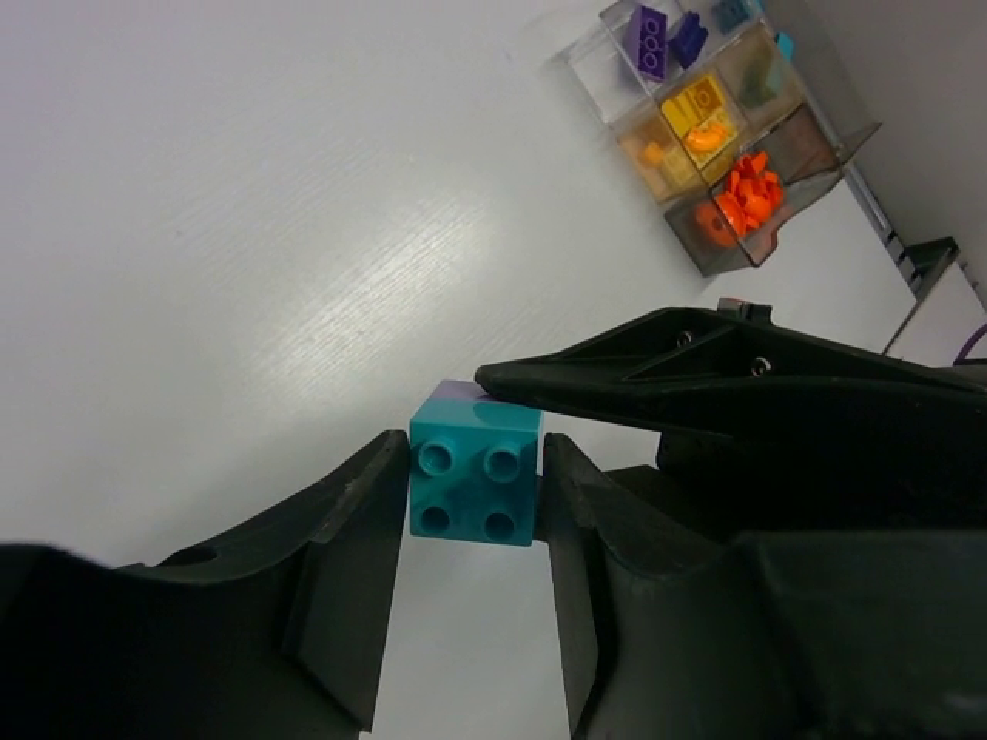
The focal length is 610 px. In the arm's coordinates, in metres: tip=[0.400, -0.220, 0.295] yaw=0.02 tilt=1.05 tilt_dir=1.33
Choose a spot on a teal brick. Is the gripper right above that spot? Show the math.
Teal brick: pixel (474, 486)
Where the gripper would land: (473, 444)
Gap right in the picture ≈ 0.000 m
Gap up in the picture ≈ -0.010 m
Picture right, in the arm's axes = (cos(yaw), sin(yaw)) = (cos(0.02), sin(0.02)) = (1.000, 0.020)
Picture up, in the arm's axes = (-sin(yaw), cos(yaw)) = (-0.020, 1.000)
Move = gap right × picture right + gap up × picture up = 0.000 × (1.000, 0.020) + (-0.010) × (-0.020, 1.000) = (0.000, -0.010) m
New position = tip + move = (0.400, -0.220) + (0.000, -0.010) = (0.400, -0.230) m
Distance to move = √(0.000² + (-0.010)²) = 0.010 m
Lined up (within 0.02 m)? 0.010 < 0.02, so yes
